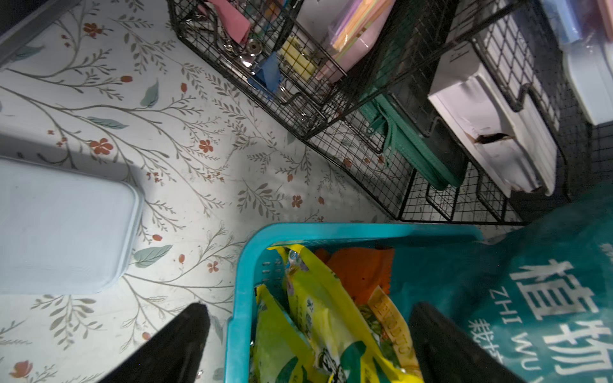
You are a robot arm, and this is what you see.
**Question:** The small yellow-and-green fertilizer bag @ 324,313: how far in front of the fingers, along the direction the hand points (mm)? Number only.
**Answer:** 42

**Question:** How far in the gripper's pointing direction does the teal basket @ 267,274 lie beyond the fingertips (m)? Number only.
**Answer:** 0.130

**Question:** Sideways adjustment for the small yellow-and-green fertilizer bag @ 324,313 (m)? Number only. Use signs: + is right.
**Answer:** 0.013

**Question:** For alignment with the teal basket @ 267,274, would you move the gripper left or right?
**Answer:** left

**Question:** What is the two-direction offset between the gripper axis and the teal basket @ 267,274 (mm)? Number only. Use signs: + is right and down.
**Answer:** (-48, 117)

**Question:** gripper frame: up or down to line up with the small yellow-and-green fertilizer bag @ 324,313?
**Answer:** down

